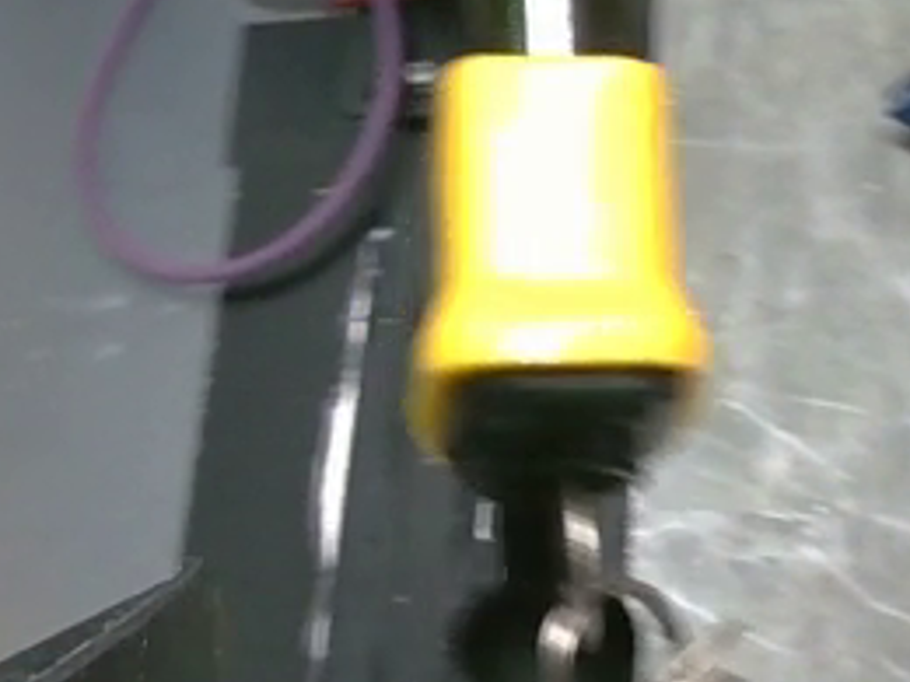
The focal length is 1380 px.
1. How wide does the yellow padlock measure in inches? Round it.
1 in.
